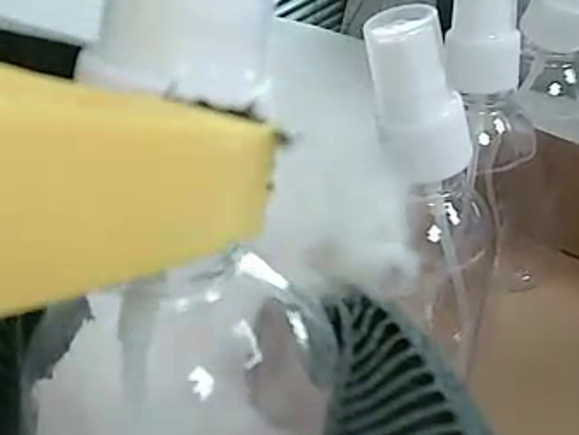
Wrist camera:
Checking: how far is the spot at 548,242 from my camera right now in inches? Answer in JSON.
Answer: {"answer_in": 13.8}
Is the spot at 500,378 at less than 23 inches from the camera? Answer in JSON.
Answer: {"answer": true}
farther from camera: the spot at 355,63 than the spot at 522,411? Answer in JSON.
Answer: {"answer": true}
